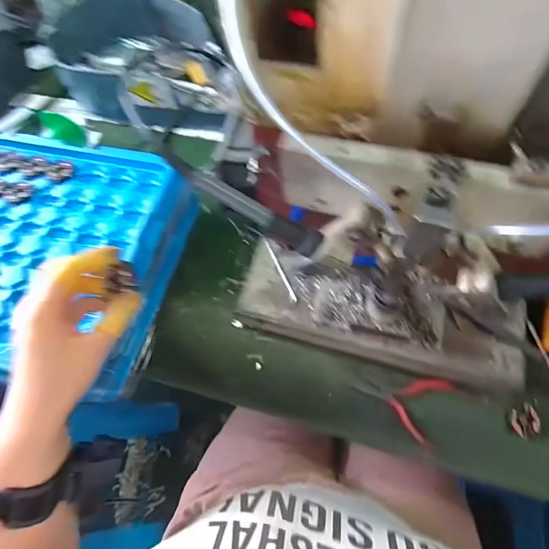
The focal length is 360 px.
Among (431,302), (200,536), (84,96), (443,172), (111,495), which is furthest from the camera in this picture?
(111,495)

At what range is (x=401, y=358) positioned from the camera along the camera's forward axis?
0.37 meters

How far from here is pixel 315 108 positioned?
0.895 feet

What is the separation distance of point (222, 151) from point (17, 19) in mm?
675

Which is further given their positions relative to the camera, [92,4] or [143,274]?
[92,4]

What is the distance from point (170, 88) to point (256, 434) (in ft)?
1.71

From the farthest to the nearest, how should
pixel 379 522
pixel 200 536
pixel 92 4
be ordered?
pixel 92 4
pixel 379 522
pixel 200 536

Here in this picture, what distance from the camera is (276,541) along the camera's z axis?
0.912 ft

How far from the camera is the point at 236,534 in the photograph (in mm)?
281

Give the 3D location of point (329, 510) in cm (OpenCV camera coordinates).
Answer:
(4.8, 20.5, 31.8)

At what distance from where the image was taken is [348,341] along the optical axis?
0.38 metres

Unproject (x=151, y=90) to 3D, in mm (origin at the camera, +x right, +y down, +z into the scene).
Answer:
(-181, -273, 539)

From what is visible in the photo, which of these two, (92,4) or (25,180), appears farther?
(92,4)

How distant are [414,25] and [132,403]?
3.736 ft

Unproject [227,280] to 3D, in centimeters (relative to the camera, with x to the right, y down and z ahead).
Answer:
(-6.1, 0.8, 47.5)

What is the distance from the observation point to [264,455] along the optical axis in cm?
49.9

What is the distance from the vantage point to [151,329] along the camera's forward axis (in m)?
0.44

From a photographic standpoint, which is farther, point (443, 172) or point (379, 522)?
point (379, 522)

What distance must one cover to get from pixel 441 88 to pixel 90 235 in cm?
37.2

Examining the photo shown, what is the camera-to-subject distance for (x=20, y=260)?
41.0cm

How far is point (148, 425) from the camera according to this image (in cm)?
108.4

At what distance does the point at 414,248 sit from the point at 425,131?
69 millimetres

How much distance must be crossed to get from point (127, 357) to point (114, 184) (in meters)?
0.20
